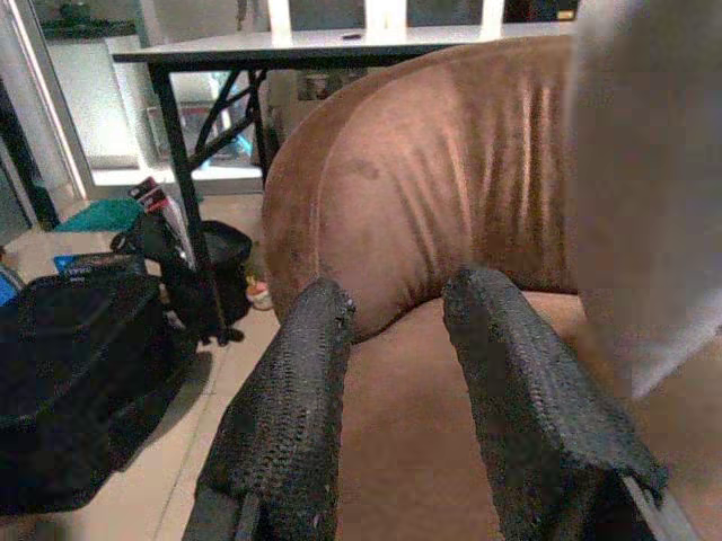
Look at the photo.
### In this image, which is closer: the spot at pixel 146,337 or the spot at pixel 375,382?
spot at pixel 375,382

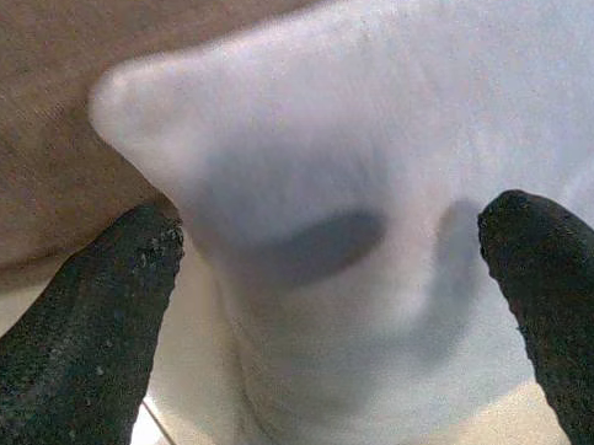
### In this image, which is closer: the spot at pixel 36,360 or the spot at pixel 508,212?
spot at pixel 36,360

